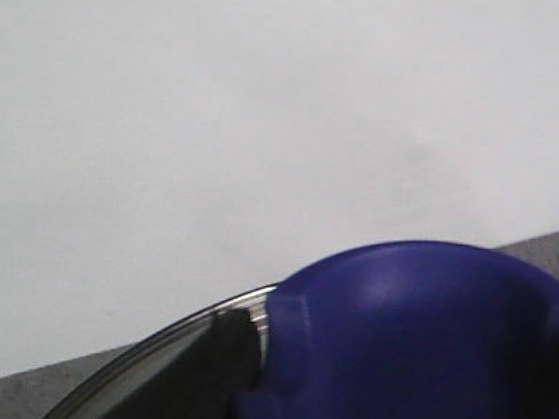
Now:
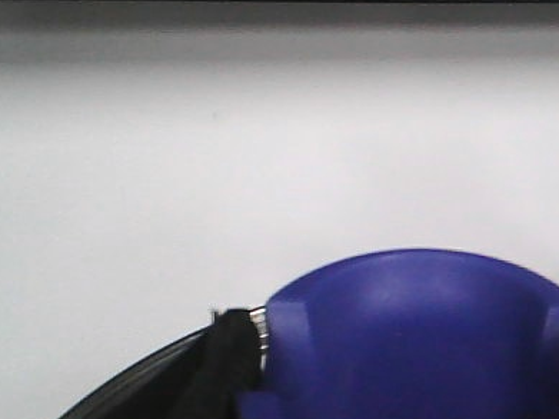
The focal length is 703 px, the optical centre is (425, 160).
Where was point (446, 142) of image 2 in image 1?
[197, 0]
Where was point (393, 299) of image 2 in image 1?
moved
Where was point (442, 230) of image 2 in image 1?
[211, 112]
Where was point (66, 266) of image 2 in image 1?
out of view
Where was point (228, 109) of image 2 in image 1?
out of view
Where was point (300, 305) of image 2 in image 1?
moved
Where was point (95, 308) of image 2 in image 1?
out of view
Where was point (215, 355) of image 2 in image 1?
on the gripper
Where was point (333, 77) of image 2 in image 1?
out of view
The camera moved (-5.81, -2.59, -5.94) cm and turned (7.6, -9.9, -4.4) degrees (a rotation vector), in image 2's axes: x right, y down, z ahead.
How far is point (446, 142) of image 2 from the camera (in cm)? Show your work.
Match in image 1: (197, 0)
Lens distortion: small
Without the rotation = (197, 0) rotated by (-7.6, 9.9, 4.4) degrees = (337, 89)
Disparity in x = 337 - 446 = -109 px
Pixels from centre = 337 - 425 = -88 px
Depth = (focal length * move right - pixels from centre * move ahead) / disparity = (703 * (-5.81) - (-88) * (-5.94)) / (-109) = (-4084.43 - 522.72) / (-109) = -4607.15 / (-109) = 42.3 cm
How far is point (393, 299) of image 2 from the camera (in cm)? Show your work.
Match in image 1: it moved, so can't triangulate
Depth by eye: about 13.2 cm
